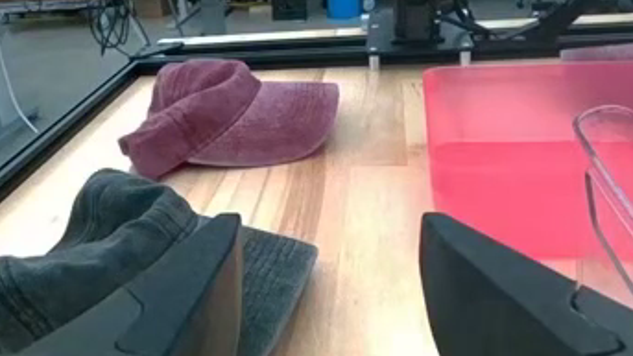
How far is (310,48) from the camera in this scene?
0.768 meters

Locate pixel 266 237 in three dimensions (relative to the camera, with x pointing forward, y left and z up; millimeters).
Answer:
(392, 33, -38)

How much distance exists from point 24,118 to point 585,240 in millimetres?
2549

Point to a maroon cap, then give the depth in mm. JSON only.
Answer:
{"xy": [229, 117], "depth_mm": 525}

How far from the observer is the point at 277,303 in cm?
33.8

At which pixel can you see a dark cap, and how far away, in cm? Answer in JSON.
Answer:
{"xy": [113, 220], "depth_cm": 36.3}

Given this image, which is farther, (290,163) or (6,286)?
(290,163)

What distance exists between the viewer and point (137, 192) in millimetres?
368

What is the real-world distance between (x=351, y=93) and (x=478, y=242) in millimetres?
581

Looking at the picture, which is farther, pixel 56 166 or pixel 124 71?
pixel 124 71

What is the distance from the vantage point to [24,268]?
0.953 ft

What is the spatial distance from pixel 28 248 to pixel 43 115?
2278 millimetres

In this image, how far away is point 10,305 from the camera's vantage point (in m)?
0.286

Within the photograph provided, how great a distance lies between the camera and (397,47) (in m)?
0.732

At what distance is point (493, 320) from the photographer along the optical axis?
8.0cm

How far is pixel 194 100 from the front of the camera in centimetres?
51.8

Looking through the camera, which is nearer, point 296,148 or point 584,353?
point 584,353

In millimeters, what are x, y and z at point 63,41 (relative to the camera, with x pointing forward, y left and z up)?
(3489, 1537, 828)

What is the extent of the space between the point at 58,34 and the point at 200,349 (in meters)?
4.073
